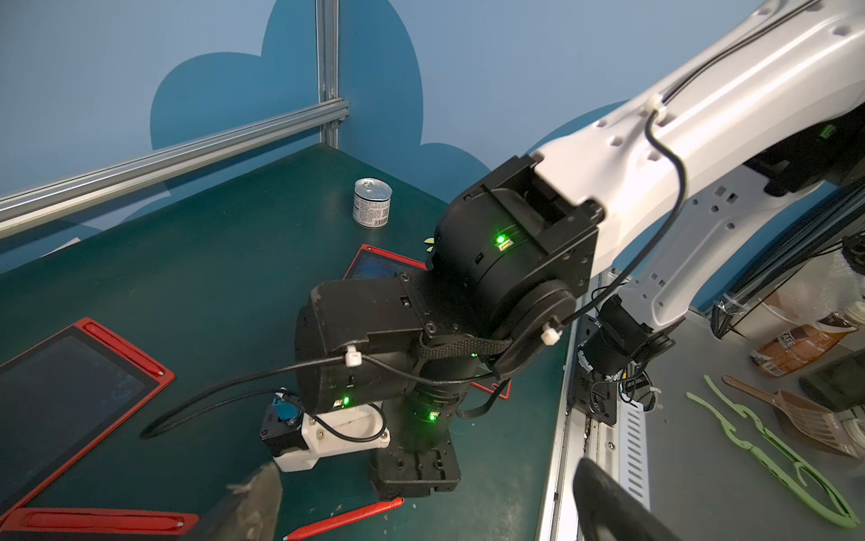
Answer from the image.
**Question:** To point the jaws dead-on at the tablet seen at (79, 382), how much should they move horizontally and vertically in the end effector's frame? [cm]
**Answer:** Shift 36.8 centimetres to the left and 13.2 centimetres down.

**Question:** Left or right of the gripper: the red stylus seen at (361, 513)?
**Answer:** Left.

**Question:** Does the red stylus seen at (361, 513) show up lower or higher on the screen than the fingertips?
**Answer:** In the frame, the red stylus seen at (361, 513) appears lower than the fingertips.

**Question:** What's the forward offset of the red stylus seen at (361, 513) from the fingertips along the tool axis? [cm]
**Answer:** About 11.6 centimetres, forward only.

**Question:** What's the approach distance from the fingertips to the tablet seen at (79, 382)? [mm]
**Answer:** Still 185 millimetres.

